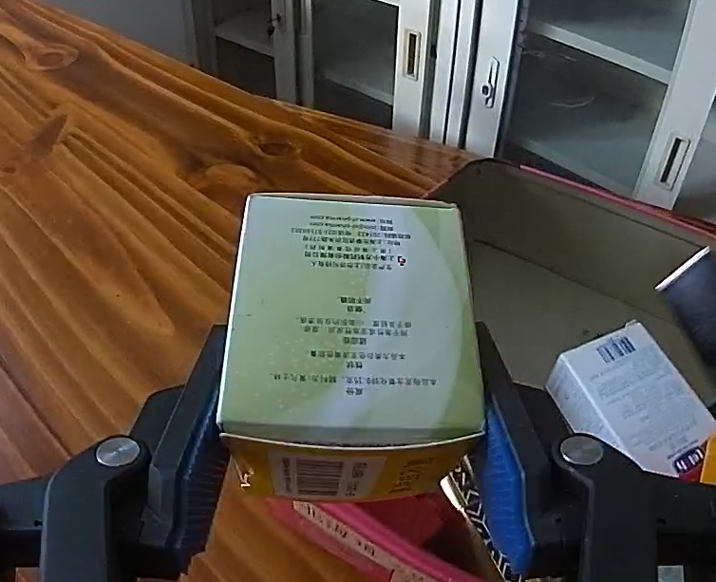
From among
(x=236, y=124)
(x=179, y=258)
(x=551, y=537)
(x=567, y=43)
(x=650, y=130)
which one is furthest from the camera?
(x=650, y=130)

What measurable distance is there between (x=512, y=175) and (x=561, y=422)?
19.4 centimetres

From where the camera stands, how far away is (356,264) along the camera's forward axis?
4.18 inches

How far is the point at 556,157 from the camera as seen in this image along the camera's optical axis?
1.098 metres

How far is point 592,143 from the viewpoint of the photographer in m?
1.077

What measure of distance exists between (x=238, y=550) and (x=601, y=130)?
1.106 metres

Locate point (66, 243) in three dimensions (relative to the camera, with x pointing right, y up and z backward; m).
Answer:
(-0.163, 0.022, -0.300)

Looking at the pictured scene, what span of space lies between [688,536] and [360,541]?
0.373ft

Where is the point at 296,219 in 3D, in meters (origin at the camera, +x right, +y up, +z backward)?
(-0.012, 0.014, -0.111)

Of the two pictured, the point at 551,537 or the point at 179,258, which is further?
the point at 179,258

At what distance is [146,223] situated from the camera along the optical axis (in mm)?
313

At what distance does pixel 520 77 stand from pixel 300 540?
1.016m

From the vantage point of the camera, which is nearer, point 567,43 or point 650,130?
point 567,43

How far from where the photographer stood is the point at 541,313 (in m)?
0.276

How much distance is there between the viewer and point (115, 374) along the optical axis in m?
0.246

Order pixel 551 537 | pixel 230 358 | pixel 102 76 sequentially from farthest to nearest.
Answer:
pixel 102 76
pixel 230 358
pixel 551 537

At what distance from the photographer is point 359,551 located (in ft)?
0.570

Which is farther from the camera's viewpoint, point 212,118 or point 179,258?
point 212,118

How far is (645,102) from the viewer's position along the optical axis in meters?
0.983

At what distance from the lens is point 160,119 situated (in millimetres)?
388

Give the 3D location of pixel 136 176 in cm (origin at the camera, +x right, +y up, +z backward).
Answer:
(-13.9, 6.9, -34.2)

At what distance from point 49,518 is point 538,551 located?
0.212 ft

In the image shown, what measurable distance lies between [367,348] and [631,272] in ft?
0.715
